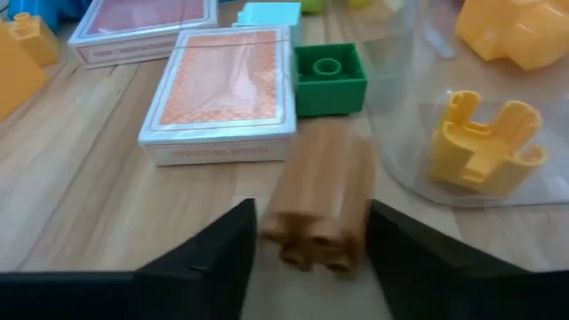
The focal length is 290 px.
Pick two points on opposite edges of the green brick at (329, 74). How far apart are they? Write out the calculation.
Actual size ≈ 3.6 cm
Opposite edges: (328, 45), (332, 115)
Size in pixels = sqrt((332 - 328)^2 + (115 - 45)^2) = 70 px
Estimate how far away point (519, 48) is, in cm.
14.6
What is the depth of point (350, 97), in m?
0.134
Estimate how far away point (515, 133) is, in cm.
10.7
